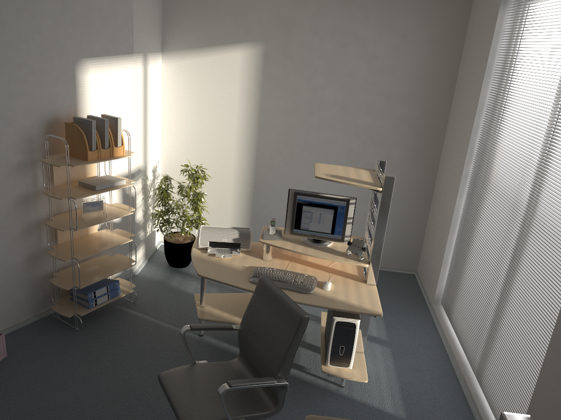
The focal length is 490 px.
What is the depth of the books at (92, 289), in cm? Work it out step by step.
Endpoints: (76, 295), (119, 282)
Real size ≈ 38.2 cm
Size in pixels = √((119 - 76)² + (295 - 282)²) = 45 px
Distance from the camera = focal length · real size / size in pixels = 490 · 38.2 / 45 = 416.0 cm
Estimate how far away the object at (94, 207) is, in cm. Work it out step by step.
Endpoints: (81, 207), (104, 207)
Real size ≈ 19.0 cm
Size in pixels = 104 - 81 = 23 px
Distance from the camera = focal length · real size / size in pixels = 490 · 19.0 / 23 = 404.8 cm
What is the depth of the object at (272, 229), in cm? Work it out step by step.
Endpoints: (272, 218), (272, 240)
Real size ≈ 17.5 cm
Size in pixels = 240 - 218 = 22 px
Distance from the camera = focal length · real size / size in pixels = 490 · 17.5 / 22 = 389.8 cm
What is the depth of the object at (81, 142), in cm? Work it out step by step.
Endpoints: (65, 122), (95, 160)
Real size ≈ 36.9 cm
Size in pixels = √((95 - 65)² + (160 - 122)²) = 48 px
Distance from the camera = focal length · real size / size in pixels = 490 · 36.9 / 48 = 376.7 cm
